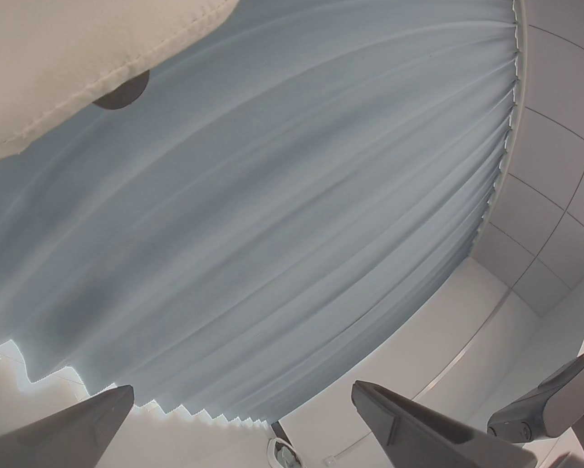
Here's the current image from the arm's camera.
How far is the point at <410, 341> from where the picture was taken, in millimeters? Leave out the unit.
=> 1923
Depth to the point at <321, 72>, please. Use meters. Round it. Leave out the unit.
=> 0.47
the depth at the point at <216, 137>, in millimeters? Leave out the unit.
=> 412
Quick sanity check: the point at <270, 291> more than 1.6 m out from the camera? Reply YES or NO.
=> NO.
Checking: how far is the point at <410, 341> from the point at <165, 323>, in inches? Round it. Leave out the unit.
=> 82
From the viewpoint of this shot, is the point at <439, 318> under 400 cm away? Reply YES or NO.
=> YES.
